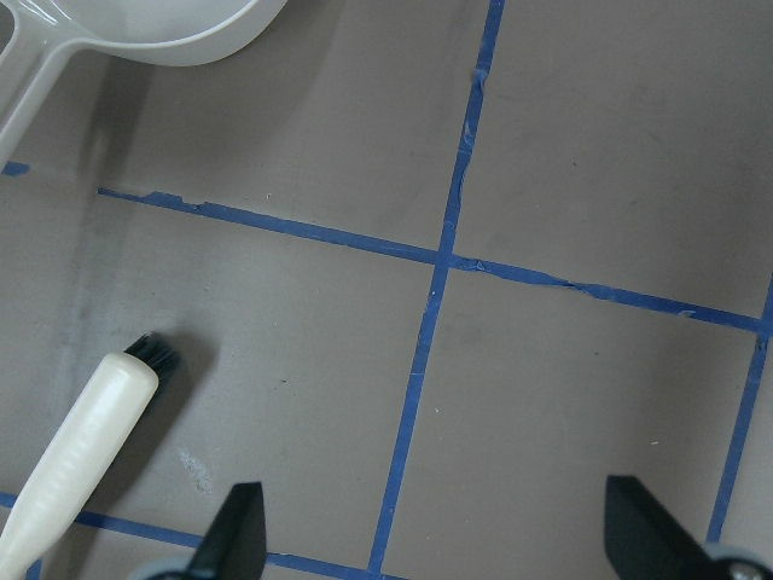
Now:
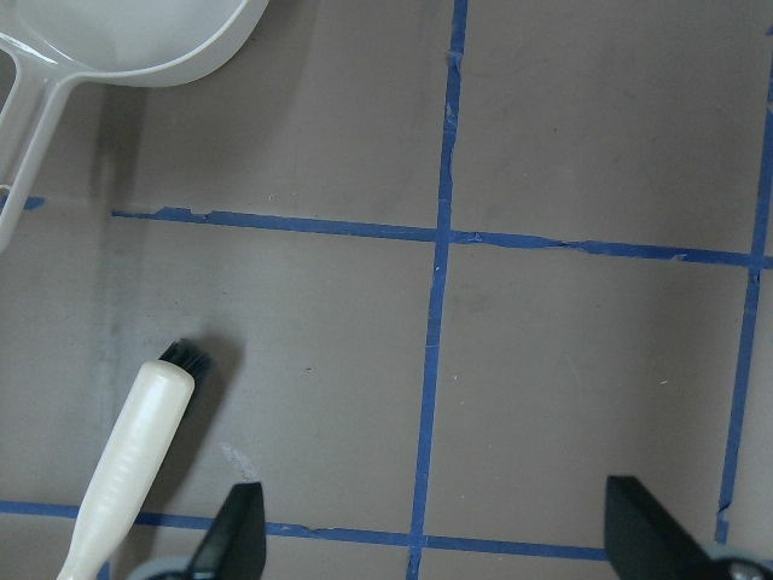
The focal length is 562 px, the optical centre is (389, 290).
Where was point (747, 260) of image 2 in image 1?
[756, 325]
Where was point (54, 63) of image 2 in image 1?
[57, 24]
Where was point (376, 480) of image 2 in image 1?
[339, 508]
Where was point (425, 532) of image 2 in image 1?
[383, 570]
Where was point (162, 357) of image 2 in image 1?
[128, 349]
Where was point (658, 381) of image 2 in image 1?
[650, 441]
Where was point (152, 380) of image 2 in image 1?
[113, 373]
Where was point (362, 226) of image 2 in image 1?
[360, 238]
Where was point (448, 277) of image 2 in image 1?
[443, 303]
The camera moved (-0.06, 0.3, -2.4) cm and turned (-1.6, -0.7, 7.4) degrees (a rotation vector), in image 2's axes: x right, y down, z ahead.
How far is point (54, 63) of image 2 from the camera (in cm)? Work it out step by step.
Match in image 1: (57, 24)
Lens distortion: small
With the camera's turn undone = (57, 24) rotated by (1.6, 0.7, -7.4) degrees = (30, 52)
Shift in x = 30 - 54 = -24 px
Pixels from centre = 30 - 389 = -359 px
Depth = (focal length · move right - pixels from centre · move ahead) / shift = (562 · (-0.06) - (-359) · (-2.4)) / (-24) = (-33.72 - 861.6) / (-24) = -895.32 / (-24) = 37.3 cm
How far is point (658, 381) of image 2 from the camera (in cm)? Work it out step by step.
Match in image 1: (650, 441)
Lens distortion: small
With the camera's turn undone = (650, 441) rotated by (1.6, 0.7, -7.4) degrees = (673, 390)
Shift in x = 673 - 658 = 15 px
Pixels from centre = 673 - 389 = 284 px
Depth = (focal length · move right - pixels from centre · move ahead) / shift = (562 · (-0.06) - 284 · (-2.4)) / 15 = (-33.72 - (-681.6)) / 15 = 647.88 / 15 = 43.2 cm
